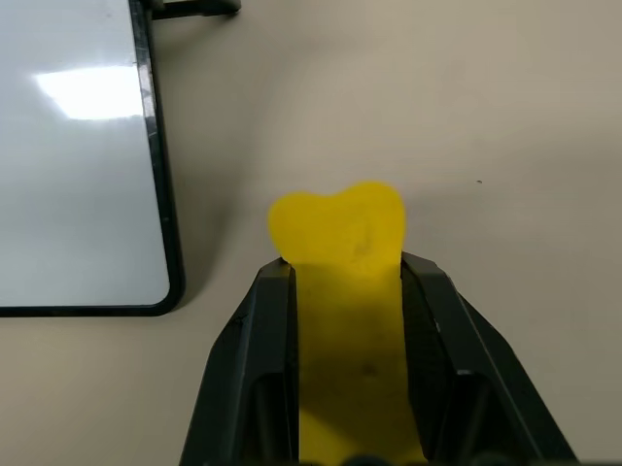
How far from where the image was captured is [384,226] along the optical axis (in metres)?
0.091

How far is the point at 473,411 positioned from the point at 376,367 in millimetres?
27

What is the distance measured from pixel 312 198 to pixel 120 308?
6.6 centimetres

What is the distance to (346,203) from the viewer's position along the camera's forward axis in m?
0.093

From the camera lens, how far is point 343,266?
0.090m

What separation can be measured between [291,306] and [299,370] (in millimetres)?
18

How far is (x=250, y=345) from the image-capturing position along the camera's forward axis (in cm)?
6.4

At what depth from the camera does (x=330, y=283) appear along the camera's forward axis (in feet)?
0.293

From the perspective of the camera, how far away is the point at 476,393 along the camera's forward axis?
0.061m

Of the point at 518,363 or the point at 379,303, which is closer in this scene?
the point at 518,363

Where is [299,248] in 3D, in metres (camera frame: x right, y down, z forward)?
(-0.002, 0.004, 0.091)

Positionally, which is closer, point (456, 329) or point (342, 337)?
point (456, 329)

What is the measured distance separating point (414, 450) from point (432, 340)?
1.16 inches

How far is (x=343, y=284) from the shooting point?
0.089m

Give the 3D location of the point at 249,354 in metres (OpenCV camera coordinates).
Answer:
(-0.009, 0.020, 0.062)

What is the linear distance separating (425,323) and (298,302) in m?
0.029

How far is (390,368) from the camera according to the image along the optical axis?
0.283 feet

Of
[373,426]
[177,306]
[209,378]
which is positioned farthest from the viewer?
[177,306]

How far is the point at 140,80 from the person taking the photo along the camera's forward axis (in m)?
0.096

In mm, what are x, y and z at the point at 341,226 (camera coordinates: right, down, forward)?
(8, -1, 92)

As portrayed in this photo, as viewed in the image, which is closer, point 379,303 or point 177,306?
point 379,303

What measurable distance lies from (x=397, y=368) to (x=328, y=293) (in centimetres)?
2.3

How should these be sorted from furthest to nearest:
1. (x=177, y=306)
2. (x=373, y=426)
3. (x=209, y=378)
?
(x=177, y=306) → (x=373, y=426) → (x=209, y=378)
